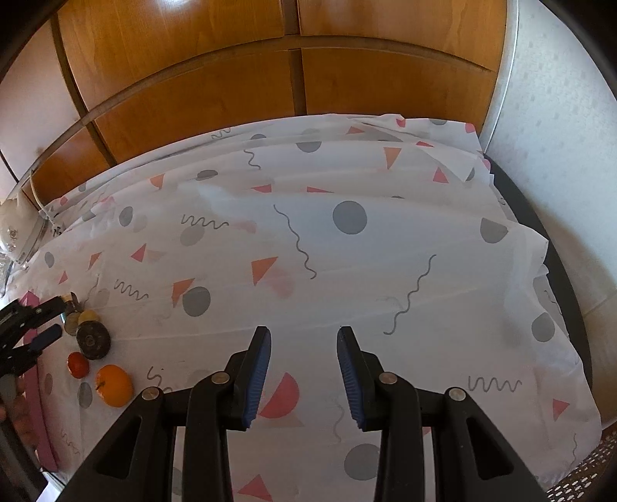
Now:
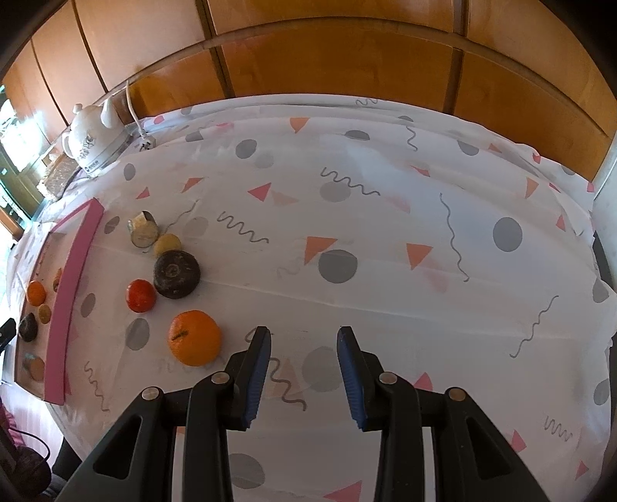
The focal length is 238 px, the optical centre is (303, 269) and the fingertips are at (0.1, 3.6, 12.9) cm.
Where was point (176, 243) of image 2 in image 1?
[92, 315]
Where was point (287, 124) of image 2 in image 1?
[150, 185]
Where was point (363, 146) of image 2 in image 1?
[210, 185]
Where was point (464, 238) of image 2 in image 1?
[310, 237]
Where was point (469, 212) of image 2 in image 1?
[307, 211]
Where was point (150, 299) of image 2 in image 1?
[84, 365]
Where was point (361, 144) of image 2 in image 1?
[209, 183]
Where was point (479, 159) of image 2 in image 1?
[323, 152]
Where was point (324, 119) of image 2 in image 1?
[178, 169]
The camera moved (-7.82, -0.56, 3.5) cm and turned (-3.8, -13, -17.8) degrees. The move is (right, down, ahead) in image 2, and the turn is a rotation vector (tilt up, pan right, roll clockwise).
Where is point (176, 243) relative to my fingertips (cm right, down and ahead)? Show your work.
In image 1: (92, 315)
Lens distortion: too large to triangulate
Depth by eye ≈ 19.1 cm
Right of the camera ≈ -11.4 cm
Down from the camera ≈ -2.3 cm
From the fingertips = (right, down, depth) - fingertips = (-11.4, -2.3, 19.1) - (0.1, 3.6, 12.9) = (-11.5, -5.9, 6.2) cm
If I closed now, would that point be between the fingertips? no
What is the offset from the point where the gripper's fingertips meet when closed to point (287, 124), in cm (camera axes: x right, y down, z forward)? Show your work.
In image 1: (150, 185)
Lens distortion: too large to triangulate
Depth by eye ≈ 24.6 cm
Right of the camera ≈ -1.9 cm
Down from the camera ≈ -17.3 cm
From the fingertips = (right, down, depth) - fingertips = (-1.9, -17.3, 24.6) - (0.1, 3.6, 12.9) = (-2.0, -20.9, 11.7) cm
If I closed now, would that point be between the fingertips? no
